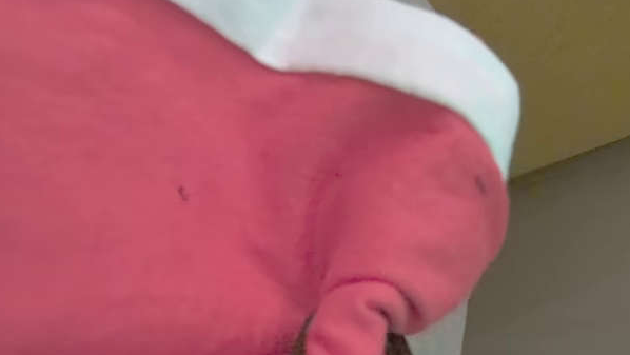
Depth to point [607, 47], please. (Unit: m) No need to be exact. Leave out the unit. 0.41
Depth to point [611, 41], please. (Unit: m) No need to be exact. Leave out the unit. 0.41
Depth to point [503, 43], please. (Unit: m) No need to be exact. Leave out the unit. 0.43
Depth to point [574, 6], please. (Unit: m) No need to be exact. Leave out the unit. 0.39
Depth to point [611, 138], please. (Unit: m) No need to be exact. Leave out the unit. 0.48
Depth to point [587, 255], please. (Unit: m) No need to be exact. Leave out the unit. 0.48
